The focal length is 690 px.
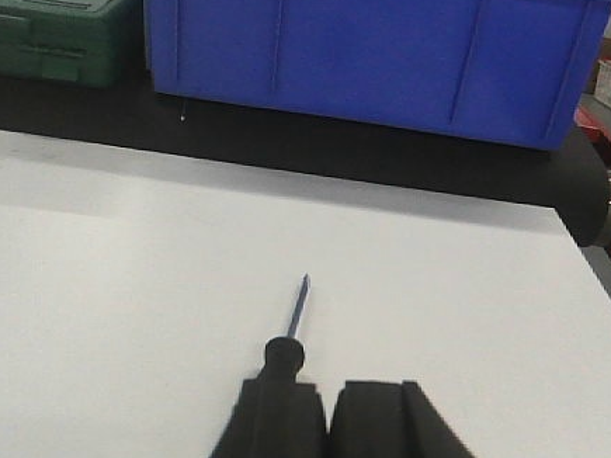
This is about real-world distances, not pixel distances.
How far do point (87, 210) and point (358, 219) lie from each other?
232 mm

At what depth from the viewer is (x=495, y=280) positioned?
0.565m

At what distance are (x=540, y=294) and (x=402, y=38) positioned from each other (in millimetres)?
291

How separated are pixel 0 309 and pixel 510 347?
0.340 metres

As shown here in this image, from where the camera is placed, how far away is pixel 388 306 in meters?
0.510

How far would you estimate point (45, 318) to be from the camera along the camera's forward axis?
449 millimetres

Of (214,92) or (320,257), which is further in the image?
(214,92)

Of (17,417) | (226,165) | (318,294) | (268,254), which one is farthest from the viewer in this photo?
(226,165)

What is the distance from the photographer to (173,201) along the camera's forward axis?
2.022 ft

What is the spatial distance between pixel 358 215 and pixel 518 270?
0.491ft

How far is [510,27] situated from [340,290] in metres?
0.334

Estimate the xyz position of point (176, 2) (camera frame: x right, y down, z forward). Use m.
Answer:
(-0.125, -0.221, 0.695)

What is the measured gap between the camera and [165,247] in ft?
1.788

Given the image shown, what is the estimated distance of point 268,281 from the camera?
0.520 m

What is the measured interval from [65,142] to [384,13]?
0.336 metres

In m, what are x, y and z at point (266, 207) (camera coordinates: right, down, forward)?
(-0.035, -0.020, 0.631)

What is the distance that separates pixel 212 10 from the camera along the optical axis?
69.4cm

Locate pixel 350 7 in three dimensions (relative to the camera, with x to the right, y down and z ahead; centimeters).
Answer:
(4.4, -21.4, 68.0)

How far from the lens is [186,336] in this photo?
45.0 cm

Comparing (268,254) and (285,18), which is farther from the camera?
(285,18)

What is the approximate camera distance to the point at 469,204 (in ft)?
2.264

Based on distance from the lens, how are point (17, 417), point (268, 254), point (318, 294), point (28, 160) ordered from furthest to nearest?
point (28, 160), point (268, 254), point (318, 294), point (17, 417)

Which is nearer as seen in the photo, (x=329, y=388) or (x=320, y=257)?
(x=329, y=388)
